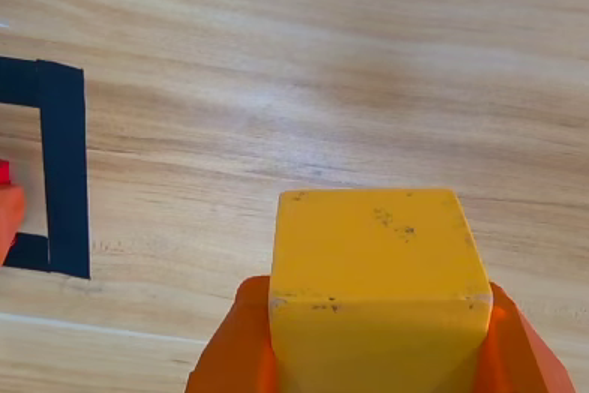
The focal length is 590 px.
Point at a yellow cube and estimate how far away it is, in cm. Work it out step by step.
Pixel: (379, 296)
Edges: (270, 312), (489, 312)
Size in the image = 489 - 270 = 219 px
Real size: about 4.4 cm
Distance from the camera = focal length * real size / size in the image = 590 * 4.4 / 219 = 11.9 cm
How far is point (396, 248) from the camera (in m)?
0.130
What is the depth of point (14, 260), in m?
0.290
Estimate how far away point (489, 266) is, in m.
0.288
